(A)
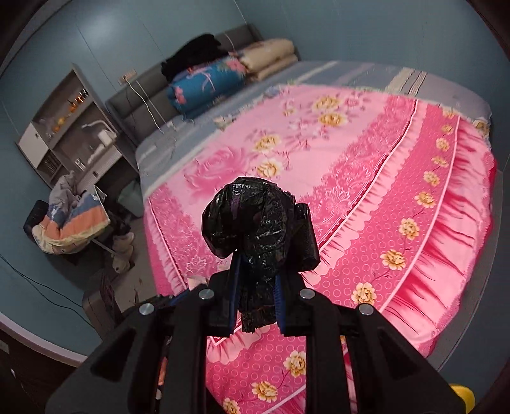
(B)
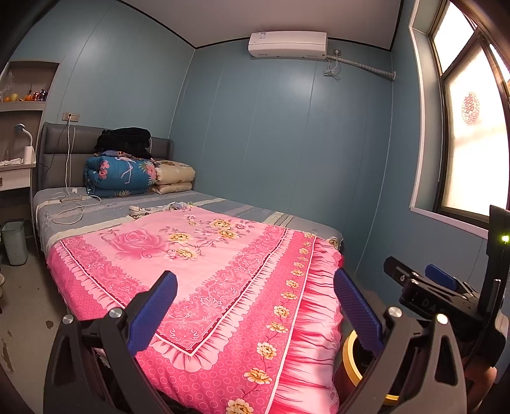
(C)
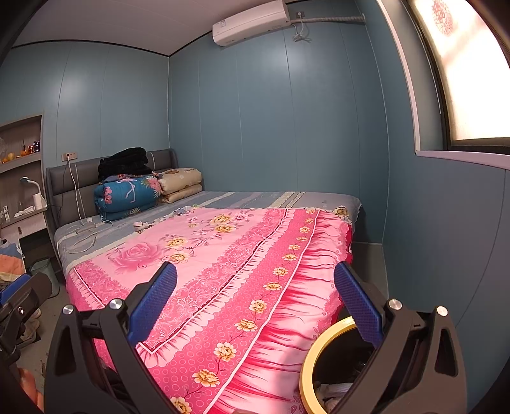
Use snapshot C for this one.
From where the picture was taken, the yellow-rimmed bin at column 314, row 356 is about 9.8 inches away.
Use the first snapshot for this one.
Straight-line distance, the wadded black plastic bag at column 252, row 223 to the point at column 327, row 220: 13.9 inches.
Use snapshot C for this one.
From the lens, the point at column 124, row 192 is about 55.4 inches away.
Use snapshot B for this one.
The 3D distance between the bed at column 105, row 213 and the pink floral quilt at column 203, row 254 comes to 30.5 inches.
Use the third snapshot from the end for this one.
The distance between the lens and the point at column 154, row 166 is 43.8 inches.
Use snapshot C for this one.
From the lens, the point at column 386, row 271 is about 46.4 inches away.
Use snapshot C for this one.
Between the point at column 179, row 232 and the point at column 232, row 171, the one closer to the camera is the point at column 179, row 232.
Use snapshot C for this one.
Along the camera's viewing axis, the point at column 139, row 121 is 82.0 inches out.
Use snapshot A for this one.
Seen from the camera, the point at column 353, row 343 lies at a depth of 2.4 inches.
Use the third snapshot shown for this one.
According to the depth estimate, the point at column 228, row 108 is 79.0 inches from the camera.
